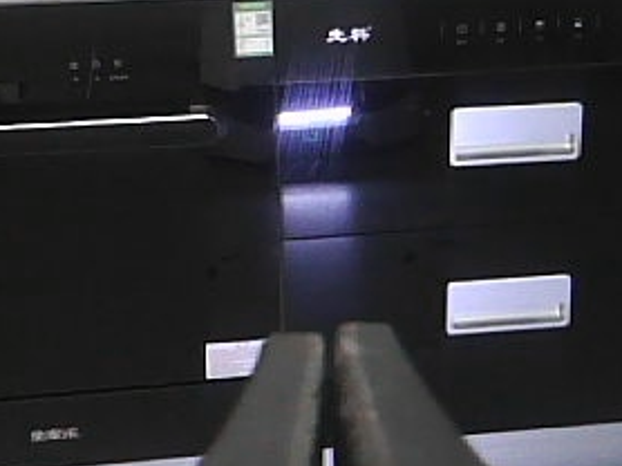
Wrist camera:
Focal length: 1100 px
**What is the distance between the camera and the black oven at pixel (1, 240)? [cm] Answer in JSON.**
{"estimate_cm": 131}

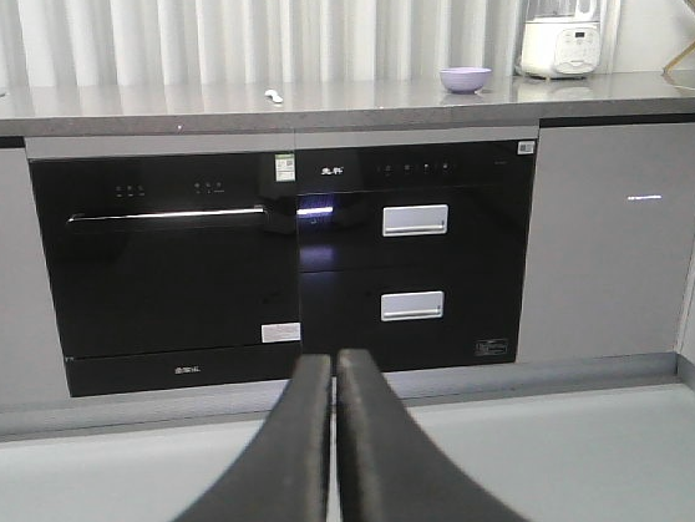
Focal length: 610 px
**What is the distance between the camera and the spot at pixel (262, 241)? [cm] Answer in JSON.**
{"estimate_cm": 147}

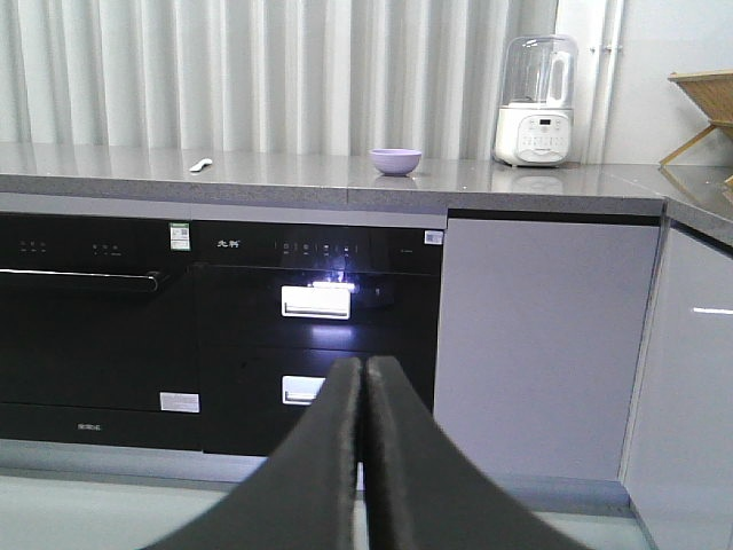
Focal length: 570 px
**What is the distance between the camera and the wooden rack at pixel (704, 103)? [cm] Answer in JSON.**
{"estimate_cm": 162}

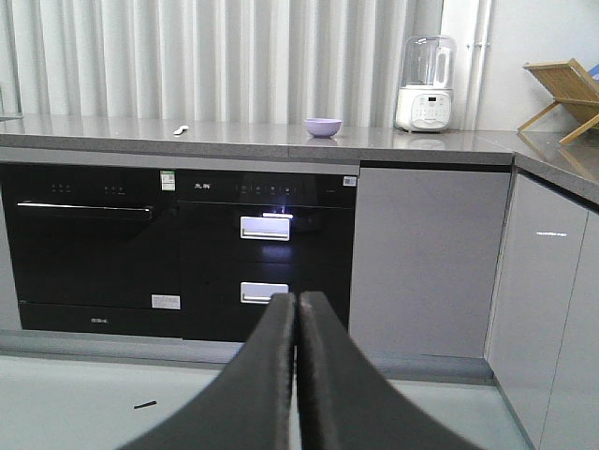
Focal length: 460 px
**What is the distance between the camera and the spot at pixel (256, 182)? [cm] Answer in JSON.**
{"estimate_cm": 148}

